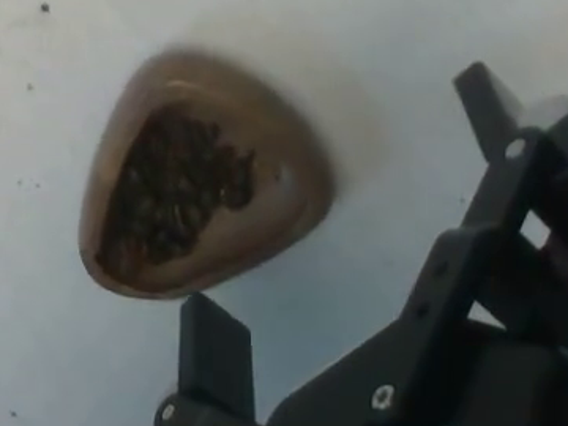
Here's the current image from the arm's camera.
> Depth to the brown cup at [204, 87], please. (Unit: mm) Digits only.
298
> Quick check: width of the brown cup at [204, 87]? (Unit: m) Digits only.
0.076
